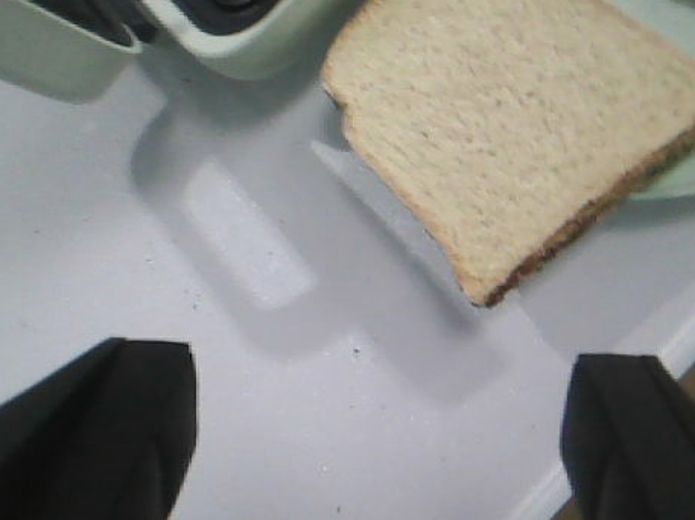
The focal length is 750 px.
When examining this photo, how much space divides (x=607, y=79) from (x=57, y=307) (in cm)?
28.4

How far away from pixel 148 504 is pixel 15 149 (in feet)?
1.289

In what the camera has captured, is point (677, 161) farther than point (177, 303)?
No

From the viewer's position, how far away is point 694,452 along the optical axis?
0.290ft

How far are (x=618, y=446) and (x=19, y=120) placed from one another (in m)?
0.430

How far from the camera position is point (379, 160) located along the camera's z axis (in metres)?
0.286

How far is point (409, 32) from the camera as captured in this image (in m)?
0.300

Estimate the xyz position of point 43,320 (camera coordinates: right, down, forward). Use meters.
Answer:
(-0.152, 0.030, 0.390)

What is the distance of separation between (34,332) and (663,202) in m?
0.304

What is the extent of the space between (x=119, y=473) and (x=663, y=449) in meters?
0.063

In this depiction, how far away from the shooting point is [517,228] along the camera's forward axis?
0.818 ft

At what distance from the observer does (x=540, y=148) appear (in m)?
0.258

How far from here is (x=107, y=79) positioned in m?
0.282

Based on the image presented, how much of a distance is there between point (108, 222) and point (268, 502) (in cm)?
16.8

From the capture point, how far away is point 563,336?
0.897 feet

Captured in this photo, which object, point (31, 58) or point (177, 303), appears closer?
point (31, 58)

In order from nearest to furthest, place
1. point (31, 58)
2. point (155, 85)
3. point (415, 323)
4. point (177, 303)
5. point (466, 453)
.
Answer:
point (31, 58) → point (466, 453) → point (415, 323) → point (177, 303) → point (155, 85)

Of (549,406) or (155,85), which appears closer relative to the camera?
(549,406)

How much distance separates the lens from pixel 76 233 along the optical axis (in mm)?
397

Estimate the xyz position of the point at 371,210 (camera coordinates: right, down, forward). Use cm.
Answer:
(1.1, -2.1, 32.4)

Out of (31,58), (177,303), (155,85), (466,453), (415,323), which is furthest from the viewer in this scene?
(155,85)

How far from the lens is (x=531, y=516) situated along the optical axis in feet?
0.868

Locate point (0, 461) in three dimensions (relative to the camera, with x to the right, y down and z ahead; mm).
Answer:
(-35, 20, 79)
